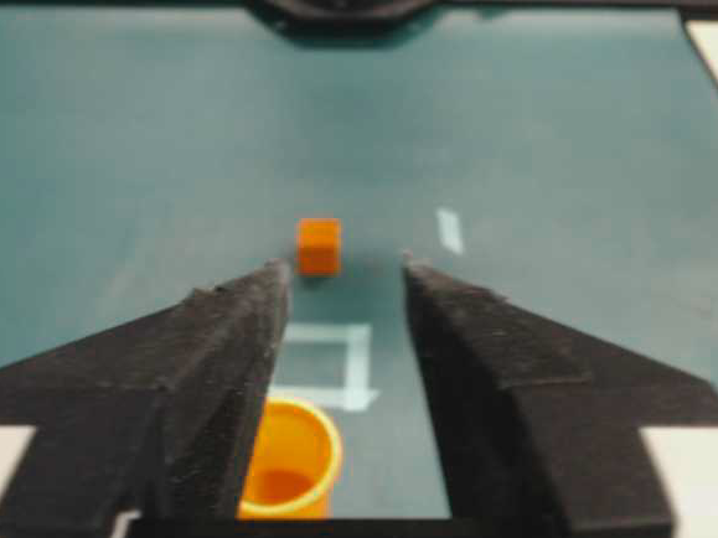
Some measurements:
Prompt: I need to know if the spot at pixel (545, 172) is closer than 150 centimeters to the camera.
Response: yes

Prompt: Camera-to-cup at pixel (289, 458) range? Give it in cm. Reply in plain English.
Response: Its depth is about 38.2 centimeters.

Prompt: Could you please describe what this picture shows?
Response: A dark two-fingered gripper is held over a teal surface with a small orange block, an orange cup-like object and some pale tape-like markings.

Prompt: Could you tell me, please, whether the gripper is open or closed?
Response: Open

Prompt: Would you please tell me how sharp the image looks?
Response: Rather blurry and low-resolution

